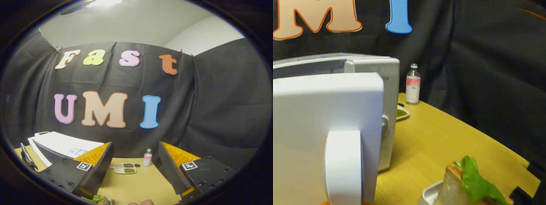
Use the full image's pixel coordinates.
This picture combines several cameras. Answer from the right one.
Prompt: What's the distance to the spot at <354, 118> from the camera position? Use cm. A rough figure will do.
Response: 10 cm

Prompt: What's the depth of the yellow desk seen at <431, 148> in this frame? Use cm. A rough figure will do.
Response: 41 cm

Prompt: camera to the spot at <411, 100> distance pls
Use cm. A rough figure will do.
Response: 68 cm

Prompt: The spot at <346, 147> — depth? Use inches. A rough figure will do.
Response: 3 in

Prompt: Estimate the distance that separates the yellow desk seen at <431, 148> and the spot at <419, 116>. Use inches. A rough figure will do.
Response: 8 in

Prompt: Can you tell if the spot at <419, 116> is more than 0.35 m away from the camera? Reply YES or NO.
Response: YES

